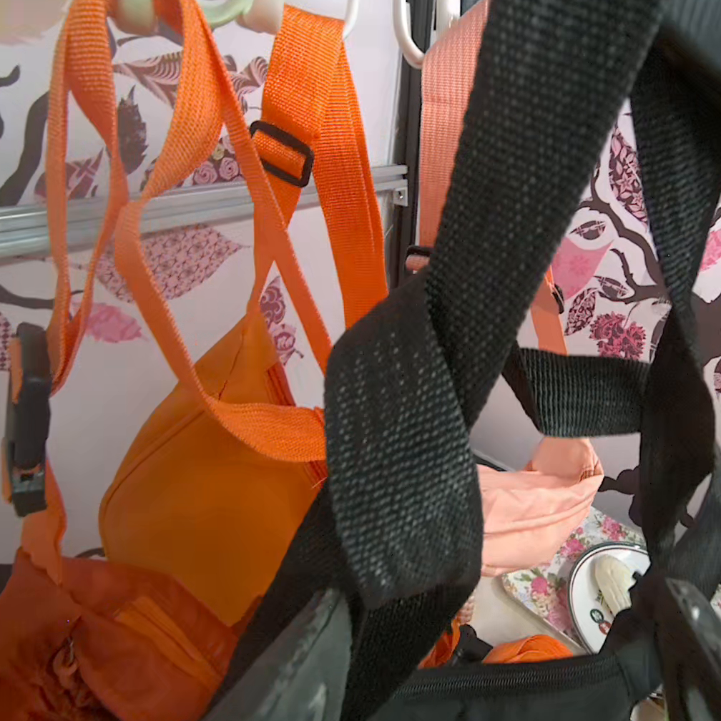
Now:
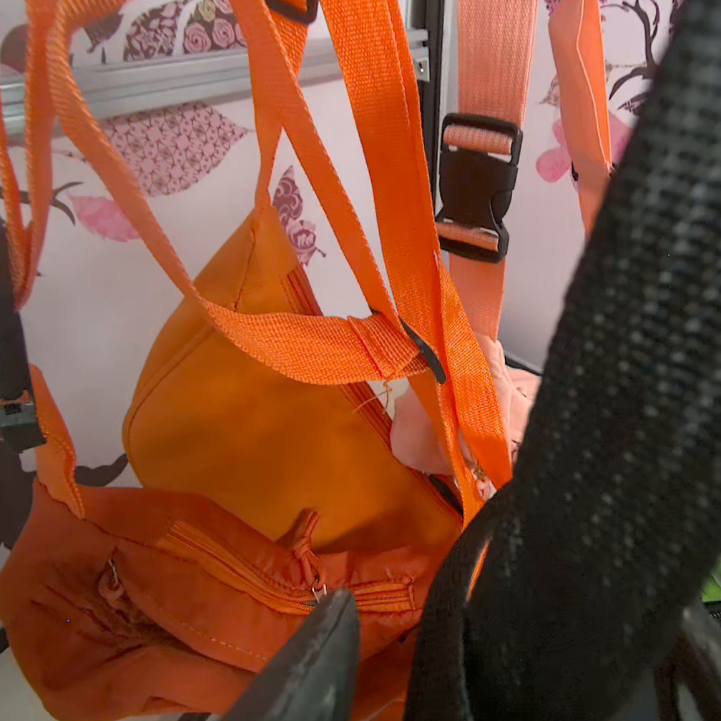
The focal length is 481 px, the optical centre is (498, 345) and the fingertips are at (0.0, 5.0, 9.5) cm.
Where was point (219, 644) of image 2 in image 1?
out of view
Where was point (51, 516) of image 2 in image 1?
[29, 583]
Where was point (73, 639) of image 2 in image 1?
[21, 717]
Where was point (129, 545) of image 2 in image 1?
[93, 616]
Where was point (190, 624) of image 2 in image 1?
[136, 706]
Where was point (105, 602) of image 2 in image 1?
[56, 680]
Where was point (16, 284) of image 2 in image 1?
[55, 375]
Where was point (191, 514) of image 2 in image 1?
[154, 590]
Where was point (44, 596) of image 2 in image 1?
[3, 667]
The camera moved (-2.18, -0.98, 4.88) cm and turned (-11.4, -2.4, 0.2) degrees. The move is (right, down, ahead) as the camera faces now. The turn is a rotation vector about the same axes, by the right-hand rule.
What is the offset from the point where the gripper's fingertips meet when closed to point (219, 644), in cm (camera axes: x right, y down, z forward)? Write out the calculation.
In image 1: out of view, so can't triangulate
Depth by eye ≈ 27.3 cm
Right of the camera ≈ -15.9 cm
Down from the camera ≈ 15.9 cm
Offset = (right, down, depth) - fingertips = (-15.9, 15.9, 27.3) - (0.0, 5.0, 9.5) = (-15.9, 10.9, 17.8) cm
Is that point where the fingertips would close? no
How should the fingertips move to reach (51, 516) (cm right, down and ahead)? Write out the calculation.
In image 1: (29, 583)
Lens distortion: small, but non-square pixels can throw off triangulation
Depth by eye ≈ 20.1 cm
Right of the camera ≈ -18.7 cm
Down from the camera ≈ 6.7 cm
Offset = (right, down, depth) - fingertips = (-18.7, 6.7, 20.1) - (0.0, 5.0, 9.5) = (-18.7, 1.7, 10.6) cm
Is that point where the fingertips would close? no
